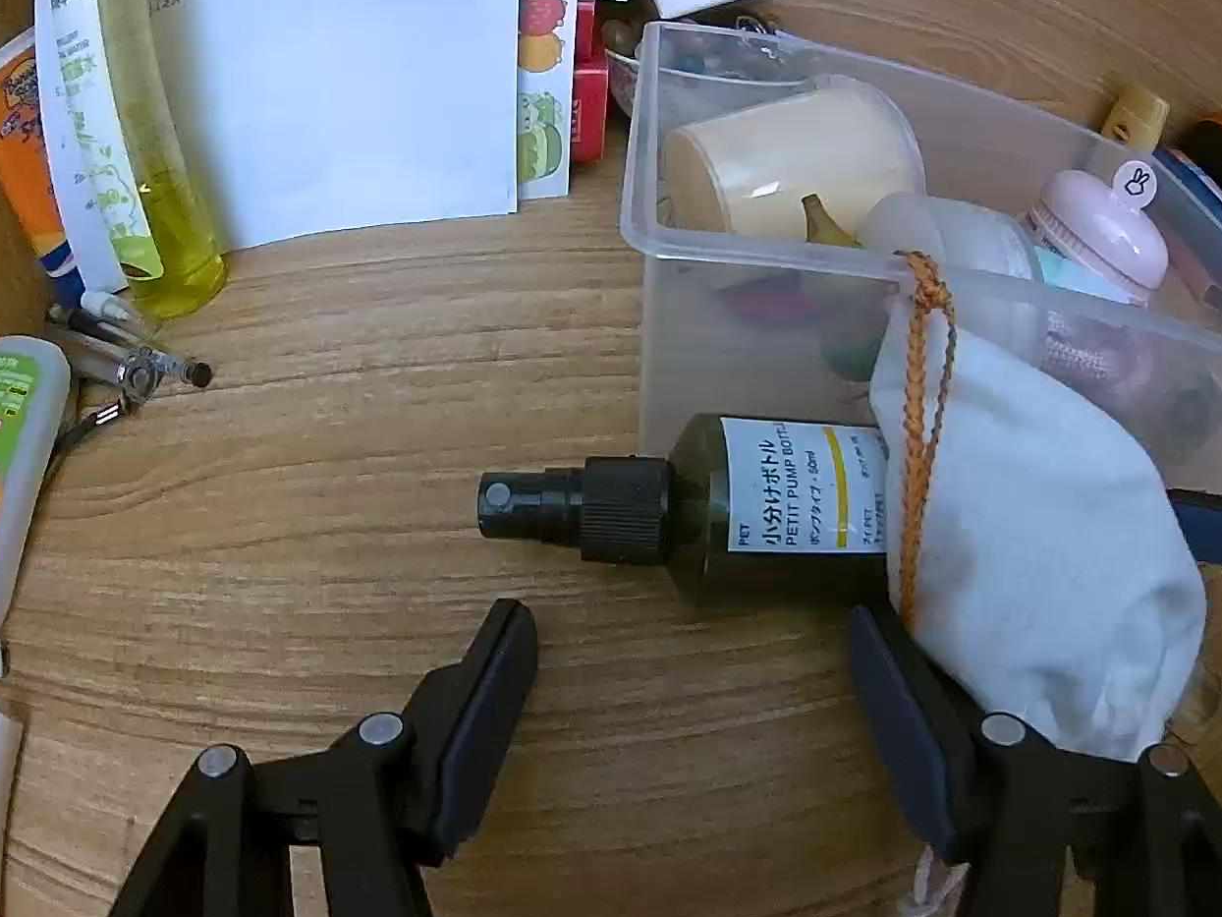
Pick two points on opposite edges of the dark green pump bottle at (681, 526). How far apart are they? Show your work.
Actual span ≈ 3.1 cm
Endpoints: (680, 589), (684, 428)
Span in pixels = sqrt((684 - 680)^2 + (589 - 428)^2) = 161 px
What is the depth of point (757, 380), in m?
0.125
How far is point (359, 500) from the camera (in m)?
0.136
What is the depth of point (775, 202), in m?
0.155
